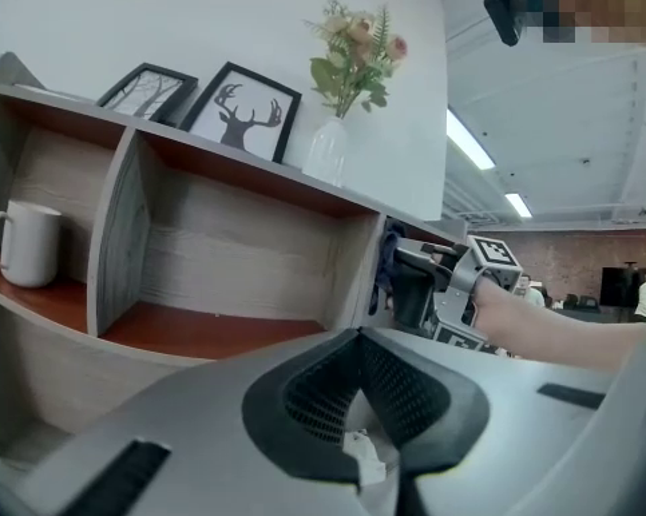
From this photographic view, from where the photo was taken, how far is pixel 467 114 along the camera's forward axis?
4.887ft

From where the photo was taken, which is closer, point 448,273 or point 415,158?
point 448,273

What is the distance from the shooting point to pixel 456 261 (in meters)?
0.226

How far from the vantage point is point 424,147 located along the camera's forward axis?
19.12 inches

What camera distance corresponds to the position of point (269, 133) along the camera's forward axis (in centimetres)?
28.4

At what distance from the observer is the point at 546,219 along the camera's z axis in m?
2.801

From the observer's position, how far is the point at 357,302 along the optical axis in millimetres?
291

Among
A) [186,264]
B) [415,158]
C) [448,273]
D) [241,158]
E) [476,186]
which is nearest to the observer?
[241,158]

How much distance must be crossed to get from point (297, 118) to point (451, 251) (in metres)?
0.350

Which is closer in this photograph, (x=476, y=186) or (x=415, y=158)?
(x=415, y=158)

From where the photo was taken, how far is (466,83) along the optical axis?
114.2 centimetres

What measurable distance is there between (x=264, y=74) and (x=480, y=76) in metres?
2.069

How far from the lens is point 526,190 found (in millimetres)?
2326

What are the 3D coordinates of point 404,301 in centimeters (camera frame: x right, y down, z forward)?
(11.6, 6.6, 27.8)

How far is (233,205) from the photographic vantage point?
1.011 ft

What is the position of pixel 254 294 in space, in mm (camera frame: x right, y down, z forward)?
(-114, 62, 340)

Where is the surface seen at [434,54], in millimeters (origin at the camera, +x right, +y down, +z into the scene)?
(425, -831, 489)

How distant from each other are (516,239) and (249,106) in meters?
5.872

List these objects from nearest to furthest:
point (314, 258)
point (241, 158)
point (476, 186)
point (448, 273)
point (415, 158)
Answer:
point (241, 158) < point (448, 273) < point (314, 258) < point (415, 158) < point (476, 186)

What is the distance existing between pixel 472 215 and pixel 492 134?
288.9 cm

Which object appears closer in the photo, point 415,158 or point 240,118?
point 240,118

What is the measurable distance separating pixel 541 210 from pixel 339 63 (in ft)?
17.033

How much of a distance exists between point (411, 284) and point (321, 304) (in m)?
0.179
